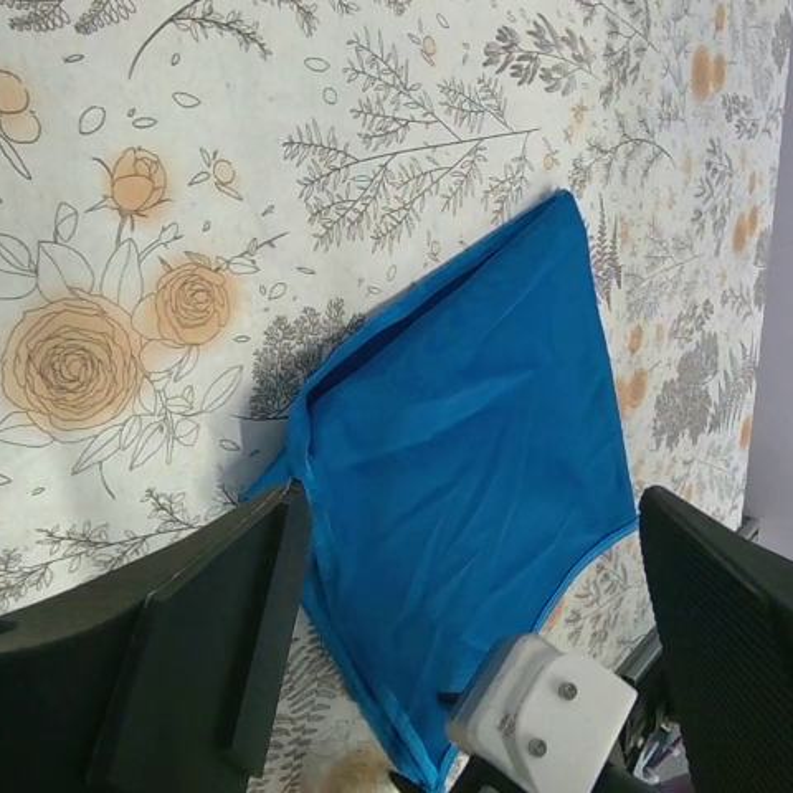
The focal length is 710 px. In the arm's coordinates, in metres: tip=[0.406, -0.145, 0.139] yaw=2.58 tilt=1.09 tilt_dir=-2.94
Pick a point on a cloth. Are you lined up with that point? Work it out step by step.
Cloth: at (453, 453)
Going straight down, the gripper lands at: (146, 413)
Error right in the picture: about 0.149 m
Error up in the picture: about -0.047 m
Picture right, in the arm's axes = (cos(yaw), sin(yaw)) = (cos(2.58), sin(2.58)) = (-0.846, 0.533)
Picture up, in the arm's axes = (-sin(yaw), cos(yaw)) = (-0.533, -0.846)
Move = error right * picture right + error up * picture up = 0.149 * (-0.846, 0.533) + (-0.047) * (-0.533, -0.846) = (-0.101, 0.119) m
Target = tip + move = (0.406, -0.145) + (-0.101, 0.119) = (0.305, -0.026) m
Distance to move = sqrt((-0.101)^2 + 0.119^2) = 0.156 m
Lined up (within 0.02 m)? 0.156 >= 0.02, so no
